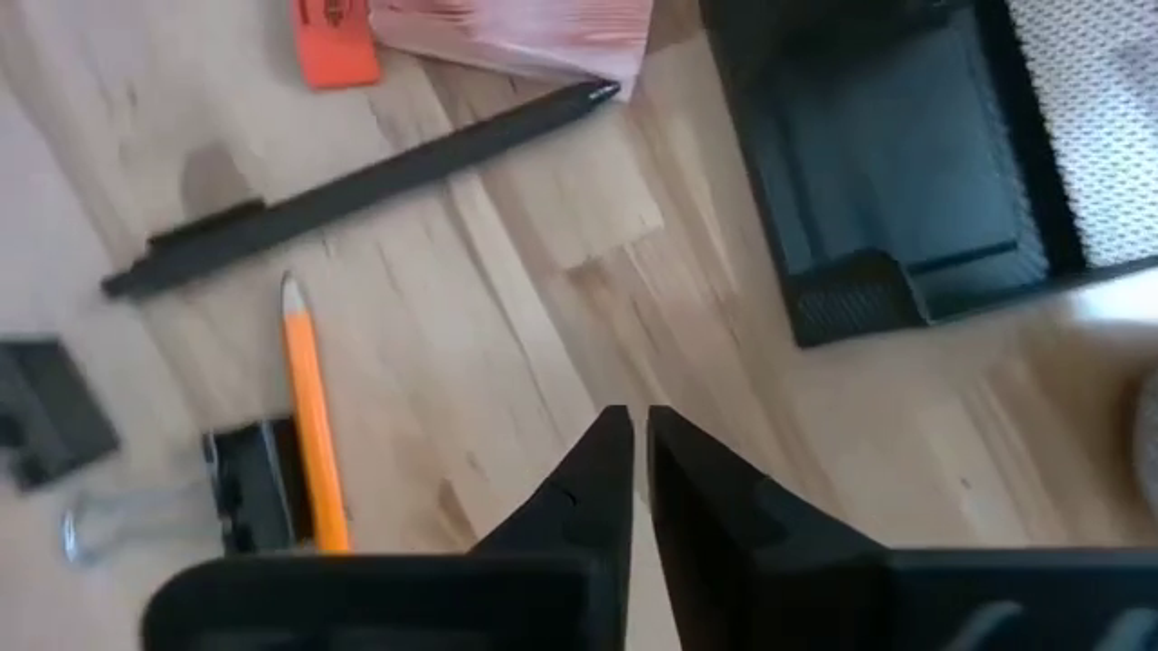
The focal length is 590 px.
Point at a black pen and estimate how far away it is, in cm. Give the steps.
Position in the image: (362, 181)
Edge pixels: (102, 285), (615, 93)
Size in pixels = √((615 - 102)² + (285 - 93)²) = 548 px
Actual size ≈ 14.3 cm
Distance = focal length · actual size / size in pixels = 590 · 14.3 / 548 = 15.4 cm
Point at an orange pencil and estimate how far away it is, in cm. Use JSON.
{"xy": [312, 425], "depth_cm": 14.6}
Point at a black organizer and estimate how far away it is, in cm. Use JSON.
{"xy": [905, 163], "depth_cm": 18.4}
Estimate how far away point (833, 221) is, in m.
0.178
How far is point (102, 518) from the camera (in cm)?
14.0
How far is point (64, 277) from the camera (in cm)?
14.4
